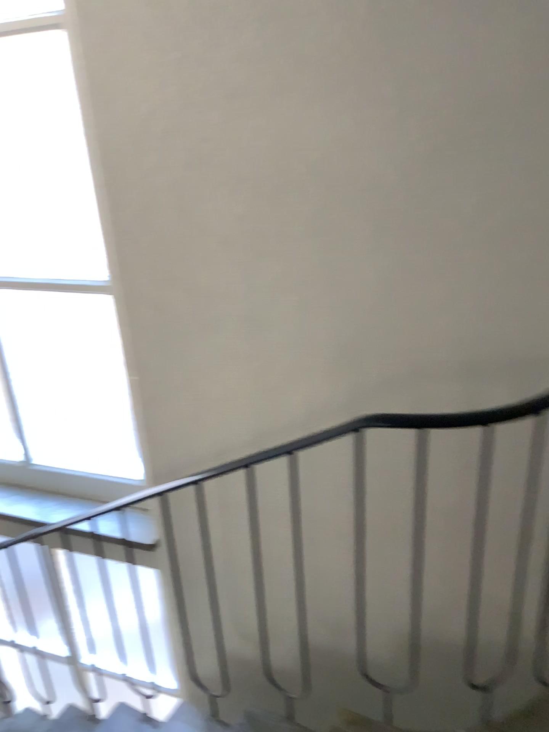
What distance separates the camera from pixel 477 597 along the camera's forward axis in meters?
1.90

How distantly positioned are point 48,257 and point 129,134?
792mm

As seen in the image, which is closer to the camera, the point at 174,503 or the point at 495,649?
the point at 495,649

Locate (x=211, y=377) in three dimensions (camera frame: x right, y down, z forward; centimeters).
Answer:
(-20, 6, 196)

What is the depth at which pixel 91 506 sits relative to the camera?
267cm

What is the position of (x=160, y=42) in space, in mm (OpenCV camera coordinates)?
(-300, -834, 1605)

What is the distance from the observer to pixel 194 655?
2.51m

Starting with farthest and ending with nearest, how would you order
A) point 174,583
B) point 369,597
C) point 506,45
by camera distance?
point 174,583, point 369,597, point 506,45

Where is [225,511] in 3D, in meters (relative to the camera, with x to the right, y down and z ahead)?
(-0.17, 0.55, 2.17)

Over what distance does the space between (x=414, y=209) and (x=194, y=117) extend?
25.4 inches

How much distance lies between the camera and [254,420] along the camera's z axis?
6.44ft

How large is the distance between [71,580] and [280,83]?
8.44 feet

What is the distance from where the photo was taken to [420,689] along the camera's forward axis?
7.02 feet

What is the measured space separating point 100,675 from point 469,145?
287 cm

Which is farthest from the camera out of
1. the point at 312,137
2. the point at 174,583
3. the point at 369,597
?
the point at 174,583

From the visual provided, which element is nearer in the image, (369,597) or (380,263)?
(380,263)

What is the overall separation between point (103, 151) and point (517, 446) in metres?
1.46

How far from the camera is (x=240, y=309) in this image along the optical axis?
183 centimetres

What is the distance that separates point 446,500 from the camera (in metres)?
1.82

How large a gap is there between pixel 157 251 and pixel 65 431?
1300 mm

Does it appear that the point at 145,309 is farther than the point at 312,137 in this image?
Yes

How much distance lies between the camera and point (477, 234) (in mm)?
1500

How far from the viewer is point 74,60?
1719 mm
